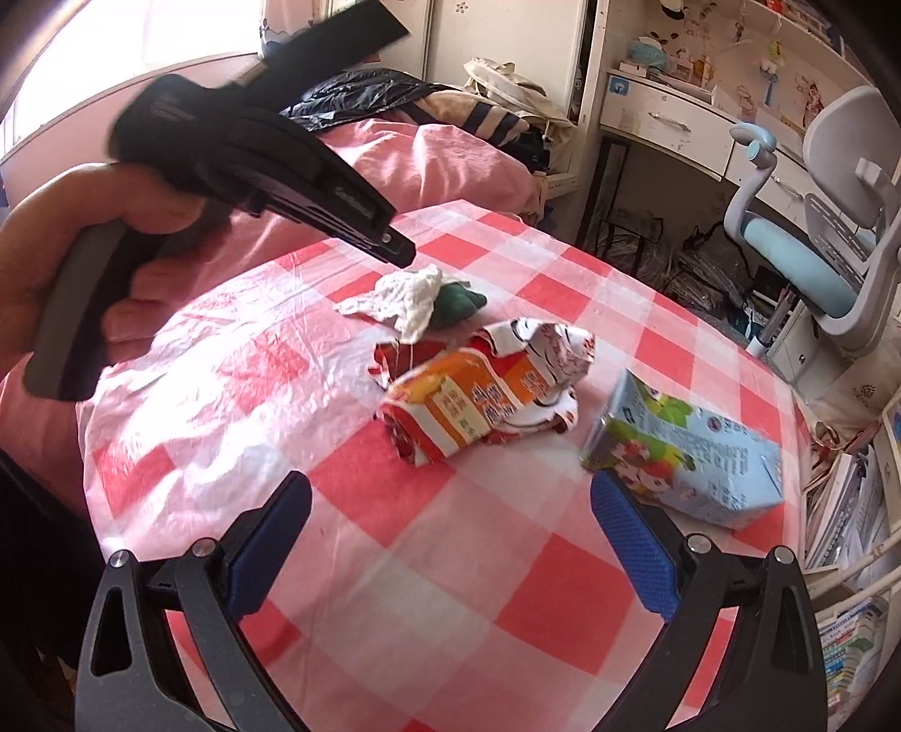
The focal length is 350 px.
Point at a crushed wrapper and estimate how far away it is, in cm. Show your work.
Pixel: (502, 387)
Opposite edges: (477, 330), (497, 443)
Apparent size = √((497 - 477)² + (443 - 330)²) = 115 px
Actual size ≈ 6.5 cm
Distance = focal length · actual size / apparent size = 350 · 6.5 / 115 = 19.8 cm
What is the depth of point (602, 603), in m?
0.12
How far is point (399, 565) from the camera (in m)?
0.13
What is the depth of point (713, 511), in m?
0.13
